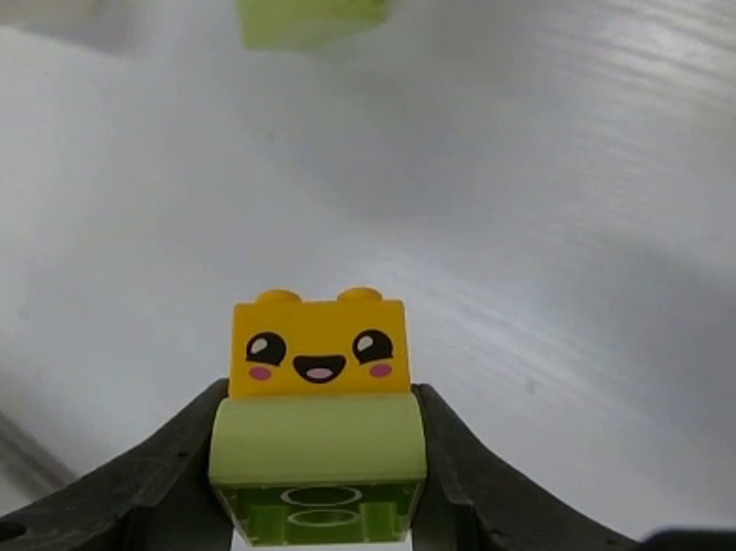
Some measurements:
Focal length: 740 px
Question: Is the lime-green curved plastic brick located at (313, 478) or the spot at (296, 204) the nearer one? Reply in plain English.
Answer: Of the lime-green curved plastic brick located at (313, 478) and the spot at (296, 204), the camera is closer to the lime-green curved plastic brick located at (313, 478).

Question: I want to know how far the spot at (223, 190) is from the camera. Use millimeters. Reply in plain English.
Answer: The z-distance from the camera to the spot at (223, 190) is 322 millimetres.

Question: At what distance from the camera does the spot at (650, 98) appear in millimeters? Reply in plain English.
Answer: From the lens, the spot at (650, 98) is about 221 millimetres away.

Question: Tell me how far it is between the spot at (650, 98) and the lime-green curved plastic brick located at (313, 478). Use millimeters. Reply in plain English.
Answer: The distance from the spot at (650, 98) to the lime-green curved plastic brick located at (313, 478) is 167 millimetres.

